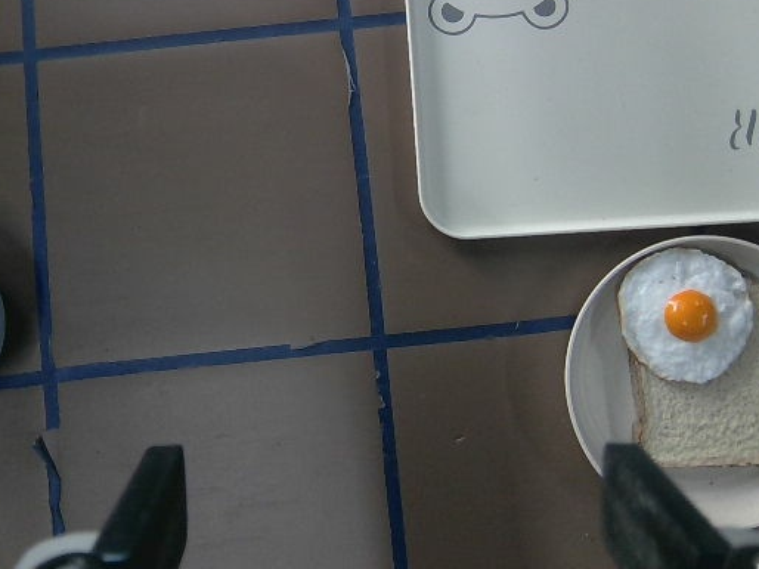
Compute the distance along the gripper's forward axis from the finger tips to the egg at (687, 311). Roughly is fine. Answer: 30 centimeters
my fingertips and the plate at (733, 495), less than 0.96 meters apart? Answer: yep
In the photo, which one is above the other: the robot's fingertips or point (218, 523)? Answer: the robot's fingertips
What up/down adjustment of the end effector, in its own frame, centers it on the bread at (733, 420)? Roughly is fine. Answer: 11 centimeters down
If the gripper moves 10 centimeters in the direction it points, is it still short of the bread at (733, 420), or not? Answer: yep
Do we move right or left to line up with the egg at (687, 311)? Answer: right
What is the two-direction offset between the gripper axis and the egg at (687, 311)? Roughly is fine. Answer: 22 centimeters right, 4 centimeters down
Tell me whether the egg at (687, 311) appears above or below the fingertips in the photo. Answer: above
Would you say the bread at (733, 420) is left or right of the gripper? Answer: right
